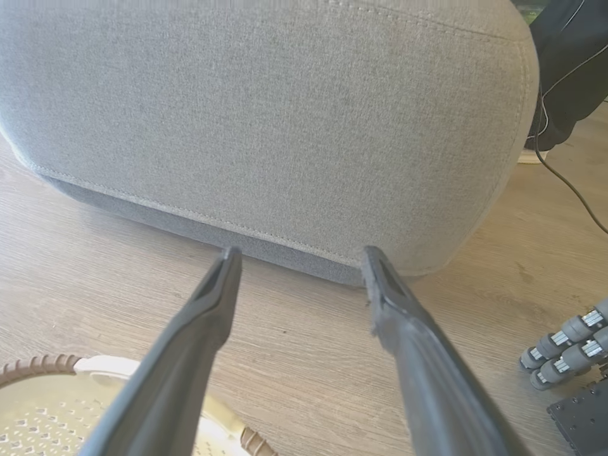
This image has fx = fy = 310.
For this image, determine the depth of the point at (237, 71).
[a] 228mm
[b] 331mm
[a]
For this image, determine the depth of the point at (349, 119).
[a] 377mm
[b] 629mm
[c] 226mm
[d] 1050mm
[c]
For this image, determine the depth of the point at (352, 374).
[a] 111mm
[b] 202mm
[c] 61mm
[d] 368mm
[d]
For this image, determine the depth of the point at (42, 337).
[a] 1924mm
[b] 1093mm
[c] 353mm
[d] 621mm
[c]
